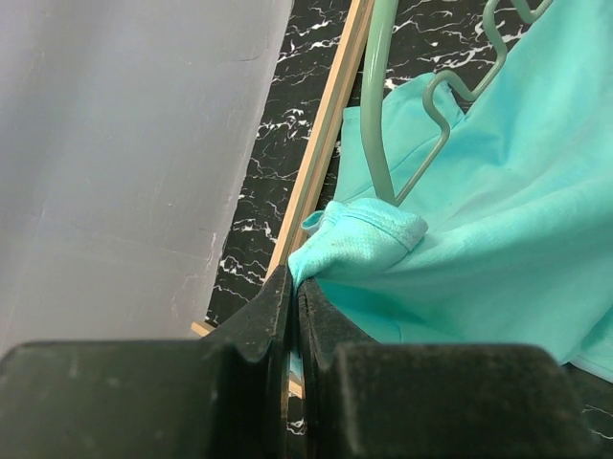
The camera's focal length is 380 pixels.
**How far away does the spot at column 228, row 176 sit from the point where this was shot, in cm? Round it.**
58 centimeters

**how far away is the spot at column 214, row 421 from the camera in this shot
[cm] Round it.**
3 centimeters

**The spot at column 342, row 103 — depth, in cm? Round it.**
48 centimeters

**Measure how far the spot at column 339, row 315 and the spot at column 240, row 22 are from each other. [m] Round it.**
0.58 meters

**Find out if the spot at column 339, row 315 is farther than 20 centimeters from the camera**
No

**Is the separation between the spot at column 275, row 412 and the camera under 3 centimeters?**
No

